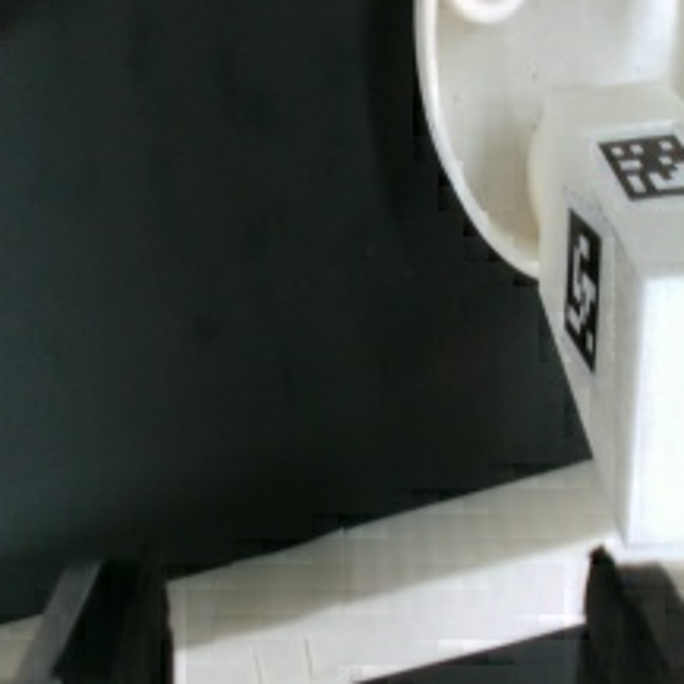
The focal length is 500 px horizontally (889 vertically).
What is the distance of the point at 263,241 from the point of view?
0.637ft

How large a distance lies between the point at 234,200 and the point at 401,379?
78 millimetres

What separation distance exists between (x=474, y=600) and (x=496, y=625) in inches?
0.42

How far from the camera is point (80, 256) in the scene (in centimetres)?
19.8

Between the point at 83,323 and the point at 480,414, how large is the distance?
6.44 inches

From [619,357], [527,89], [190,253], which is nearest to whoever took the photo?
[619,357]

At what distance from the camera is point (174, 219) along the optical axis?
0.19m

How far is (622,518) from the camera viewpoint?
11.7 cm

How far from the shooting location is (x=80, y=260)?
19.8 cm

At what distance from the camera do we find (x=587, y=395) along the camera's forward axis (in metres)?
0.14

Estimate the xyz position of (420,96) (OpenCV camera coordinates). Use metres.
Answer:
(0.029, -0.051, 0.182)

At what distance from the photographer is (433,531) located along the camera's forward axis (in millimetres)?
205

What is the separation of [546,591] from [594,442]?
67mm

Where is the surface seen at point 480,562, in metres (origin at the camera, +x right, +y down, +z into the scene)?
(0.052, 0.047, 0.187)

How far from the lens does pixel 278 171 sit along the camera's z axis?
18.9 cm

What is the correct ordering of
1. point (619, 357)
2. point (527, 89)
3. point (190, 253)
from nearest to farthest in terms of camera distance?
point (619, 357)
point (527, 89)
point (190, 253)

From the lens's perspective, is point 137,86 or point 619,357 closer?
point 619,357

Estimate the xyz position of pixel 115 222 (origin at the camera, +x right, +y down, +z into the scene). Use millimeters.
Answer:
(-88, -26, 194)

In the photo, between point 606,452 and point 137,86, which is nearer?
point 606,452

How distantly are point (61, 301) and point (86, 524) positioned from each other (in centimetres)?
5.8

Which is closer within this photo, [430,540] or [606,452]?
[606,452]

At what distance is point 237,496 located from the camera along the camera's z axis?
0.22 m

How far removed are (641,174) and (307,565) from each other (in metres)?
0.14
